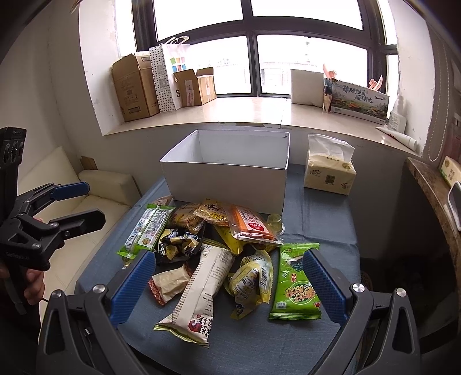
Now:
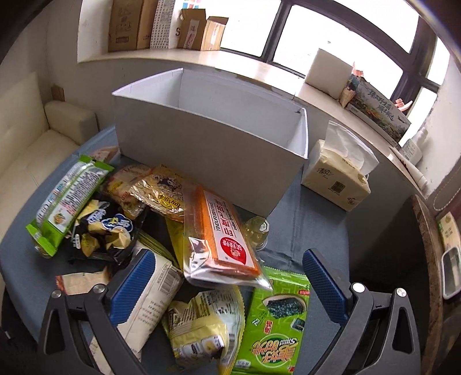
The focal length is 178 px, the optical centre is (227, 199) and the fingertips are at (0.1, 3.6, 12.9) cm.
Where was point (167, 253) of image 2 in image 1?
[221, 245]
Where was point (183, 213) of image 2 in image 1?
[227, 220]
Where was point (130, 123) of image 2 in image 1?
[176, 178]
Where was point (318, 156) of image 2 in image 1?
[307, 163]
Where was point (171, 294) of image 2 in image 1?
[228, 264]
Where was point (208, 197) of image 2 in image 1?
[238, 208]
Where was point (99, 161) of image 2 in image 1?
[163, 205]
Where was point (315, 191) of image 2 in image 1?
[315, 188]
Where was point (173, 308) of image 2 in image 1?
[230, 276]
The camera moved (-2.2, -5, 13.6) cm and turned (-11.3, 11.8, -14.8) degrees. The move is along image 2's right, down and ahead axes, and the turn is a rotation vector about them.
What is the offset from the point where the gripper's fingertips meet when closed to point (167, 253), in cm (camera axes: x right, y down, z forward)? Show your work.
Same point in image 1: (221, 245)
Lens distortion: small
With the camera's turn undone = (221, 245) rotated by (11.3, -11.8, 14.8) degrees = (177, 202)
Shift in y = 202 − 253 = -51 px
Pixels from centre = 202 − 199 = 3 px
Depth = (focal length × move down − pixels from centre × move ahead) / shift = (178 × (-5) − 3 × 13.6) / (-51) = (-890 − 40.8) / (-51) = -930.8 / (-51) = 18.3 cm
Right of the camera ≈ -6.6 cm
Down from the camera ≈ 5.9 cm
Offset = (right, down, depth) − fingertips = (-6.6, 5.9, 18.3) − (0.1, 3.6, 12.9) = (-6.7, 2.3, 5.4) cm
Would the fingertips close on that exact spot? no
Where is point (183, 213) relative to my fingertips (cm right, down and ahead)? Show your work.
Same point in image 1: (227, 220)
Lens distortion: small
With the camera's turn undone = (227, 220) rotated by (11.3, -11.8, 14.8) degrees = (189, 180)
Shift in y = 180 − 213 = -33 px
Pixels from centre = 180 − 199 = -19 px
Depth = (focal length × move down − pixels from centre × move ahead) / shift = (178 × (-5) − (-19) × 13.6) / (-33) = (-890 − (-258.4)) / (-33) = -631.6 / (-33) = 19.1 cm
Right of the camera = (x − centre x) × depth / focal length = (183 − 227) × 19.1 / 178 = -4.7 cm
Down from the camera = (y − centre y) × depth / focal length = (213 − 199) × 19.1 / 178 = 1.5 cm
Offset = (right, down, depth) − fingertips = (-4.7, 1.5, 19.1) − (0.1, 3.6, 12.9) = (-4.8, -2.1, 6.2) cm
Would the fingertips close on that exact spot? no
